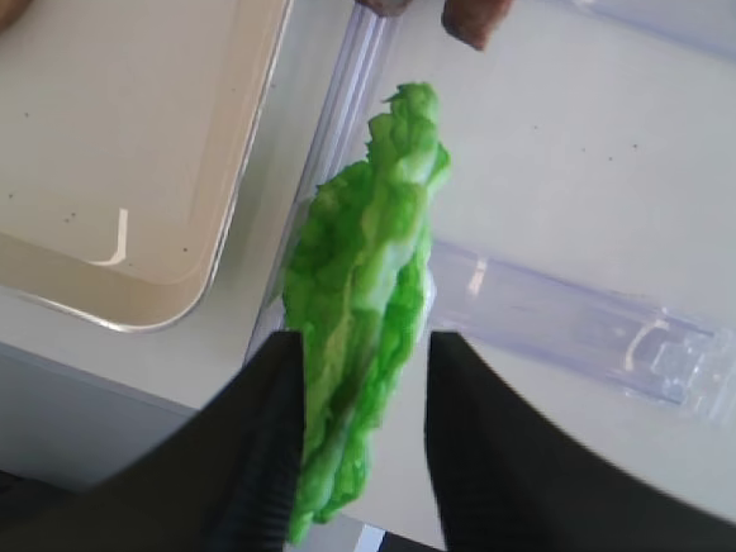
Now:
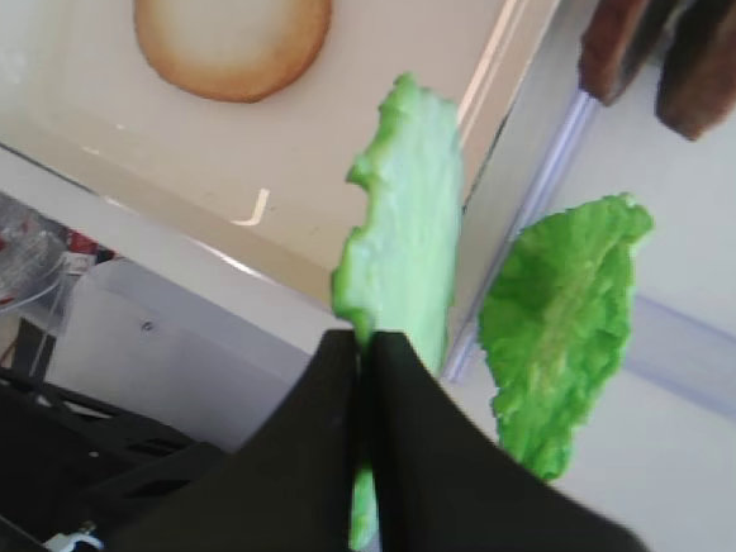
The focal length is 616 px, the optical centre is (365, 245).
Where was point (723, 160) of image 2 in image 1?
[532, 79]
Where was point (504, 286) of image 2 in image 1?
[305, 257]
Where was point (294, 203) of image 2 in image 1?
[37, 184]
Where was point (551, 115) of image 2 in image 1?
[337, 43]
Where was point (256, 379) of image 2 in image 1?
[88, 397]
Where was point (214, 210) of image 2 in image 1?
out of view
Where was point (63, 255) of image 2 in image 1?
out of view
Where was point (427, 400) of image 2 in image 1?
on the gripper
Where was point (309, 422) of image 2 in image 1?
on the gripper
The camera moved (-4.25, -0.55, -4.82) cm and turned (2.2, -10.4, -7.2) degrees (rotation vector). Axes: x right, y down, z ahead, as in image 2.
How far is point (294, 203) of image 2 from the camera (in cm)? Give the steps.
Match in image 1: (37, 184)
Lens distortion: small
Corrected for the turn = (37, 184) rotated by (-2.2, 10.4, 7.2) degrees = (178, 181)
Disparity in x = 178 - 294 = -116 px
Pixels from centre = 178 - 365 = -187 px
Depth = (focal length * move right - pixels from centre * move ahead) / disparity = (616 * (-4.25) - (-187) * (-4.82)) / (-116) = (-2618 - 901.34) / (-116) = -3519.34 / (-116) = 30.3 cm
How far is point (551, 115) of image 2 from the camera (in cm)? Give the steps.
Match in image 1: (337, 43)
Lens distortion: small
Corrected for the turn = (337, 43) rotated by (-2.2, 10.4, 7.2) degrees = (473, 72)
Disparity in x = 473 - 551 = -78 px
Pixels from centre = 473 - 365 = 108 px
Depth = (focal length * move right - pixels from centre * move ahead) / disparity = (616 * (-4.25) - 108 * (-4.82)) / (-78) = (-2618 - (-520.56)) / (-78) = -2097.44 / (-78) = 26.9 cm
